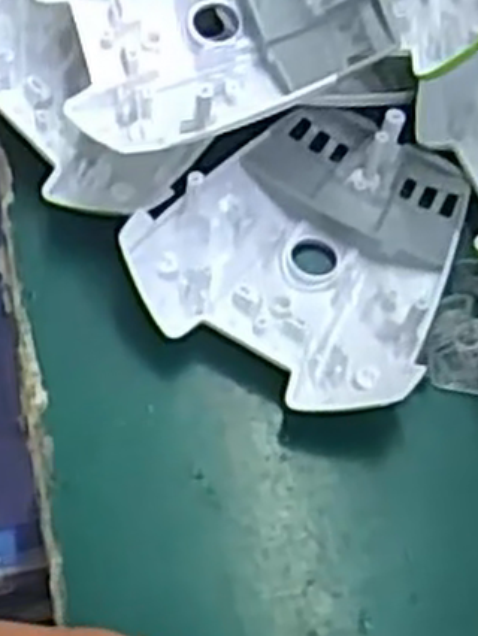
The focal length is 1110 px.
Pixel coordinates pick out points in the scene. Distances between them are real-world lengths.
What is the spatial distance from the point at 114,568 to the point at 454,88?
20.2cm

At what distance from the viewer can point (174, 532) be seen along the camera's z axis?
345mm

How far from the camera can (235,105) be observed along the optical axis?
1.204 feet

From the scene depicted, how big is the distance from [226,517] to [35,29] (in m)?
0.187

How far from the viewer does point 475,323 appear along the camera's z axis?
366 millimetres

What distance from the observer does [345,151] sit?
1.325ft

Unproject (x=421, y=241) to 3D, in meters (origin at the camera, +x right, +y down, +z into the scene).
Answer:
(0.063, -0.026, 0.385)

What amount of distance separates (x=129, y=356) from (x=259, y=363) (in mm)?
43

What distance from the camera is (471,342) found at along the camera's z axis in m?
0.363

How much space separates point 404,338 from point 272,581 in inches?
3.43

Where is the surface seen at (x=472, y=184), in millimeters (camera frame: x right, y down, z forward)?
(81, -46, 392)

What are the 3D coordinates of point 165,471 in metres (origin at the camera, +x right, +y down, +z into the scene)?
(-0.023, 0.049, 0.352)

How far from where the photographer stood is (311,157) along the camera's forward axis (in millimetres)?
401

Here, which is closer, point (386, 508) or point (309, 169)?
point (386, 508)

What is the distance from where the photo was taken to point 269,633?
13.10 inches

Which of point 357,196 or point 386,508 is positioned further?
point 357,196

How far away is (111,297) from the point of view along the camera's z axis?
0.373 m

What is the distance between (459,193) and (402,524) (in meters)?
0.119

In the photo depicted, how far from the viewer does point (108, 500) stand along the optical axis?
1.143 feet

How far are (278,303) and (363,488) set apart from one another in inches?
2.66
